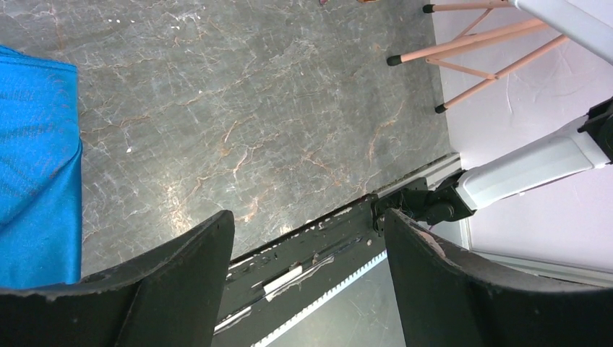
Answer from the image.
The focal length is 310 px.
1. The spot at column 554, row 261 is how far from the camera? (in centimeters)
74.8 centimeters from the camera.
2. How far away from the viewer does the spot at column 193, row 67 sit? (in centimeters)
Close to 36.8 centimeters.
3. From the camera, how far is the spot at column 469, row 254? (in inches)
Depth: 3.5 inches.
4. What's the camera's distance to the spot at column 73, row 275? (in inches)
Its depth is about 11.0 inches.
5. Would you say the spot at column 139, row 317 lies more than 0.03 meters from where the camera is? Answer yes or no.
yes
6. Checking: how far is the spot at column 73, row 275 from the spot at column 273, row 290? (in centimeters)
Somewhere around 23.8 centimeters.
